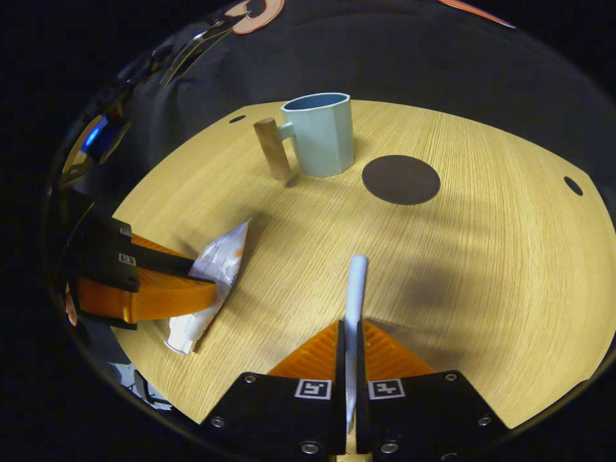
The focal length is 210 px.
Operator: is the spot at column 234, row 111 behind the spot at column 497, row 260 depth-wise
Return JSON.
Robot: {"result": true}
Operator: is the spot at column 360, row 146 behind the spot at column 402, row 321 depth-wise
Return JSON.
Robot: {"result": true}
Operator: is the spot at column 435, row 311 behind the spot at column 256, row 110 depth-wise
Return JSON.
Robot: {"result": false}
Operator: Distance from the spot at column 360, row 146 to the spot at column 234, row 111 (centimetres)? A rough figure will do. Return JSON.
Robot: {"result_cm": 52}
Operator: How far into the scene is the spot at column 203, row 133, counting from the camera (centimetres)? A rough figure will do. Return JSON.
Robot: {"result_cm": 52}
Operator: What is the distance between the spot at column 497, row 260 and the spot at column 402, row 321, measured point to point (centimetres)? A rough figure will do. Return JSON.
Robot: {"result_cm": 12}
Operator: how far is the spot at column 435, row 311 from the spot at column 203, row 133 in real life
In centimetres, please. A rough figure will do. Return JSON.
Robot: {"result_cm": 72}
